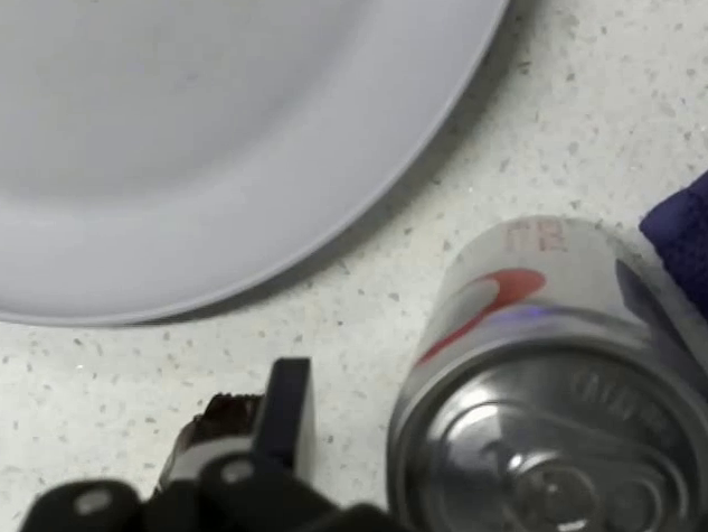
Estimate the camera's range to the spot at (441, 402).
12.4 cm
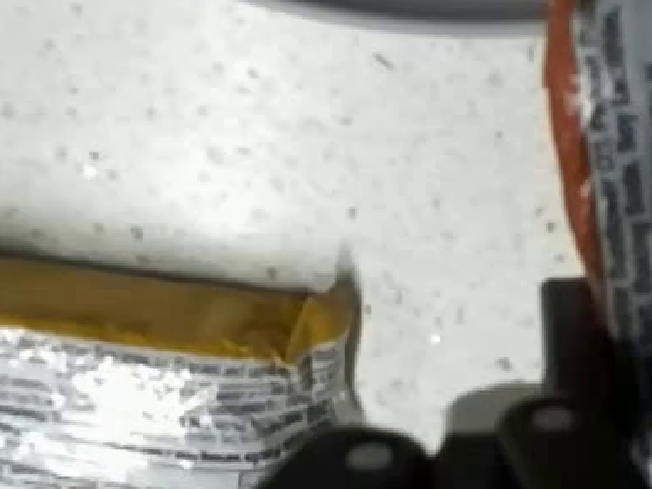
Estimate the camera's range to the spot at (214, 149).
23.4 cm
